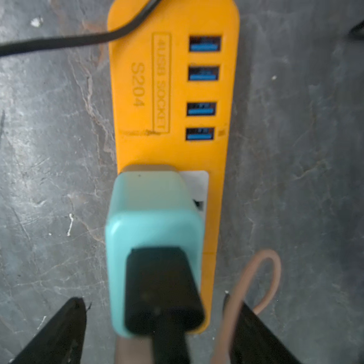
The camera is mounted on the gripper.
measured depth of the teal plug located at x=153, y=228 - 5.1 centimeters
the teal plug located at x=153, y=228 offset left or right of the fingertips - Right by 0.1 centimeters
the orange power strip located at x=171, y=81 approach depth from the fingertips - 2.9 centimeters
